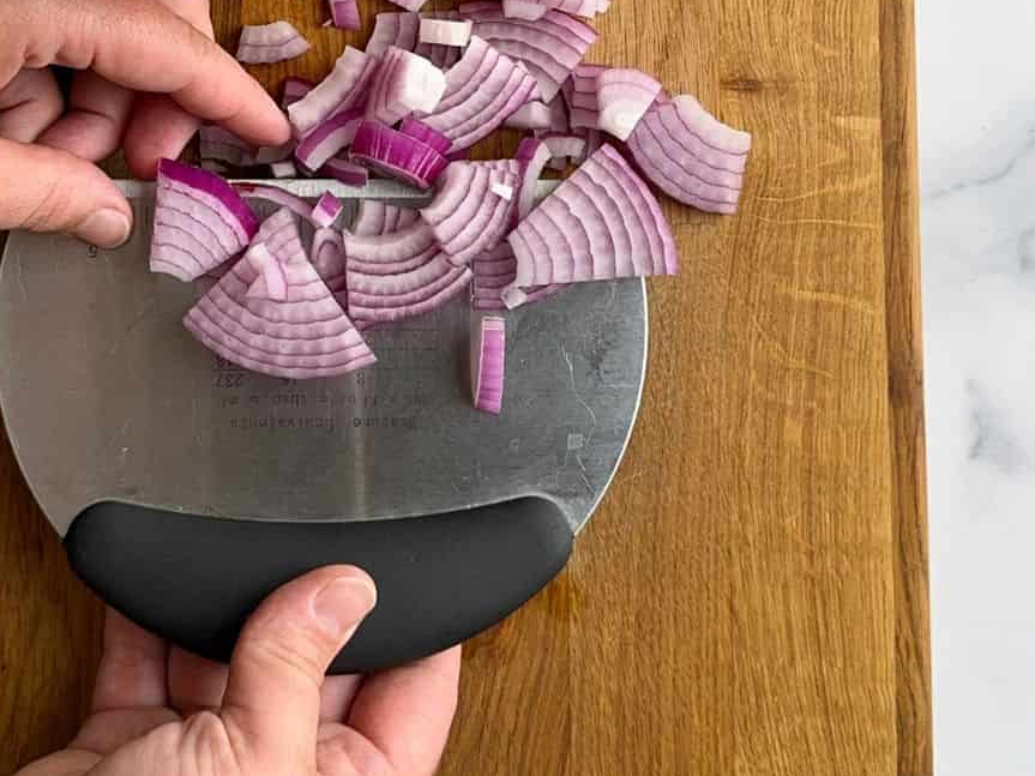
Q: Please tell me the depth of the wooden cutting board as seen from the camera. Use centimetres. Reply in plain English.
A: Looks like 68.9 cm.
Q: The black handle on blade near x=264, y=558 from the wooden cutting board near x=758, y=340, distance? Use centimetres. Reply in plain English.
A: 13.5 cm or so.
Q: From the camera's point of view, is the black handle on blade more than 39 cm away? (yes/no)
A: yes
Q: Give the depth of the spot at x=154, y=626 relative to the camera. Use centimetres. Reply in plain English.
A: It's 66.0 cm away.
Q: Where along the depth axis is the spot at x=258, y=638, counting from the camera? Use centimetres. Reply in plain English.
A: Its depth is about 64.5 cm.
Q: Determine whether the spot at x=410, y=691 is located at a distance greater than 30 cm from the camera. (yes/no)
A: yes
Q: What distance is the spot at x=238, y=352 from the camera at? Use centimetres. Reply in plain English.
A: 67.5 cm from the camera.
